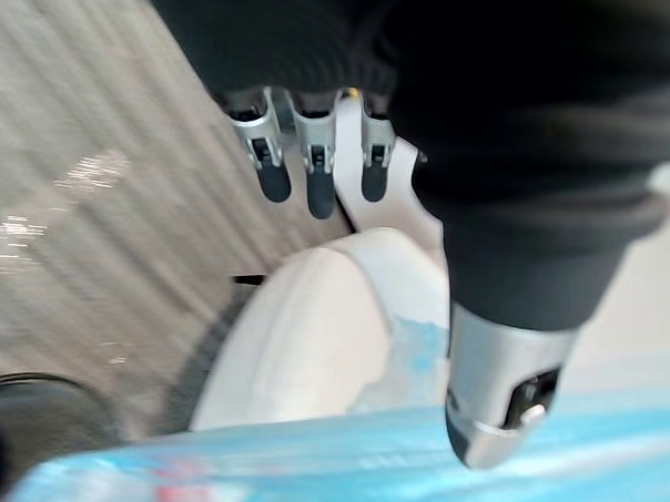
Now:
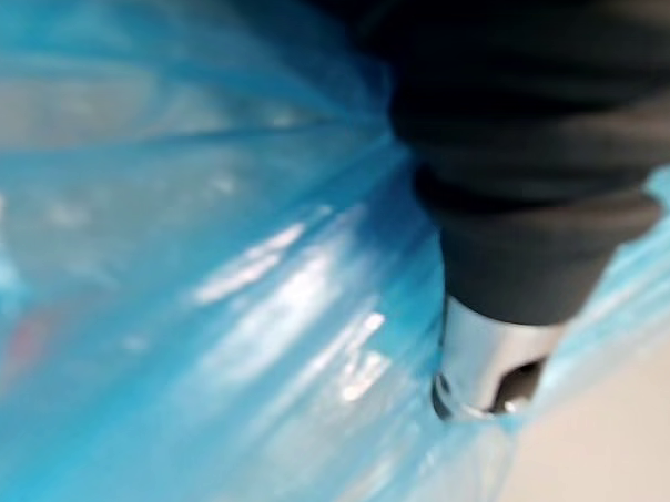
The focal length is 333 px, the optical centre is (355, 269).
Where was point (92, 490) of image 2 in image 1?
out of view
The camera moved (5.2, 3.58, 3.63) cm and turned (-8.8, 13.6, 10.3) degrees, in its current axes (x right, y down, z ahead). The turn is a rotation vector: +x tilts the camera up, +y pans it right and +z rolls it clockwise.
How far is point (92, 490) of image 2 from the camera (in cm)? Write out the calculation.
In image 1: out of view, so can't triangulate
Estimated depth: about 16.2 cm
